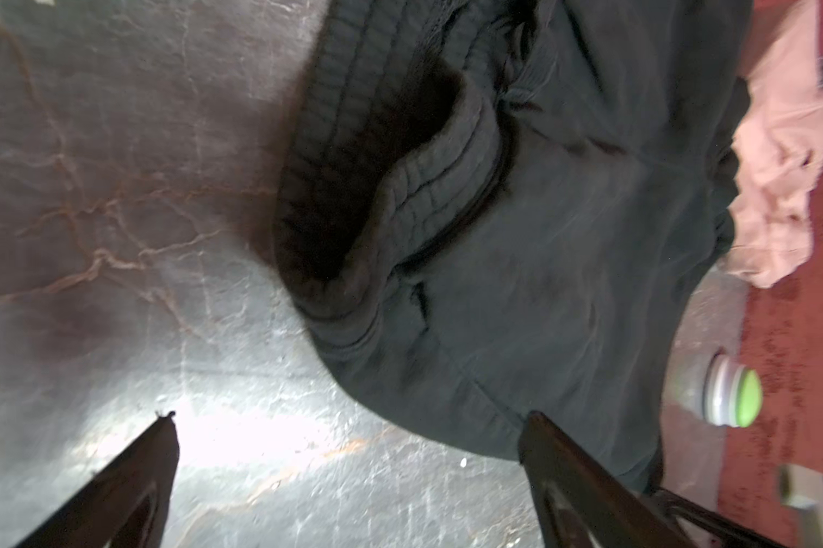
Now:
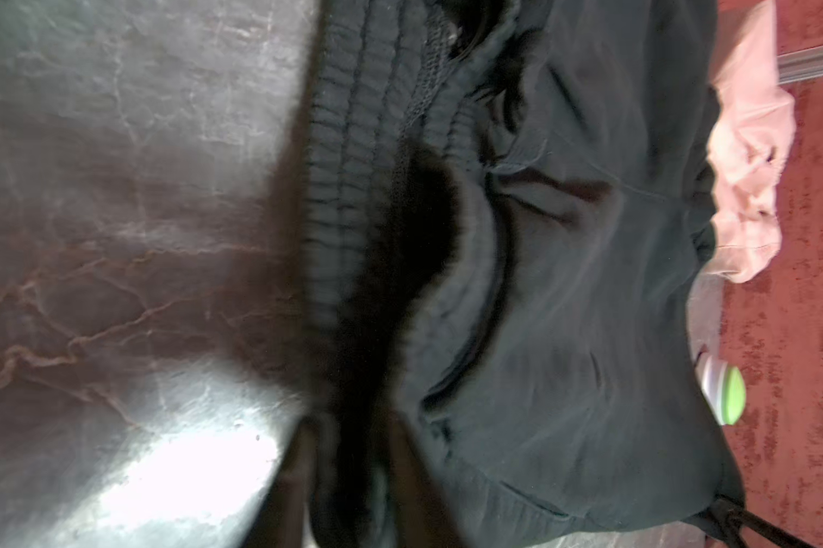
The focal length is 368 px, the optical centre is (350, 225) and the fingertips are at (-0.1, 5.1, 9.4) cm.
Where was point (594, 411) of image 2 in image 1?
[585, 353]
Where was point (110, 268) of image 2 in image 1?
[173, 196]
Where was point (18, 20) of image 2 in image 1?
out of view
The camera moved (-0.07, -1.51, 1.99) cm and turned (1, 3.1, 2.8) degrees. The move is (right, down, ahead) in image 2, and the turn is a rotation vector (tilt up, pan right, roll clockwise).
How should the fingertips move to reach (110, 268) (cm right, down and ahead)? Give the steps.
Match in image 1: (173, 196)
Lens distortion: small, but non-square pixels can throw off triangulation
Estimated depth ≈ 10.2 cm
Right of the camera = (x − centre x) × depth / focal length = (110 − 350) × 10.2 / 368 = -6.7 cm
Down from the camera = (y − centre y) × depth / focal length = (268 − 225) × 10.2 / 368 = 1.2 cm
Offset = (right, down, depth) − fingertips = (-6.7, 1.2, 10.2) − (-0.1, 5.1, 9.4) = (-6.6, -3.9, 0.8) cm
Between the fingers? no
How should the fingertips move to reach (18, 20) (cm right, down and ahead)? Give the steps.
Match in image 1: out of view, so can't triangulate
Estimated depth ≈ 9.0 cm
Right of the camera ≈ -8.1 cm
Down from the camera ≈ -4.7 cm
Offset = (right, down, depth) − fingertips = (-8.1, -4.7, 9.0) − (-0.1, 5.1, 9.4) = (-8.0, -9.8, -0.4) cm
Between the fingers? no
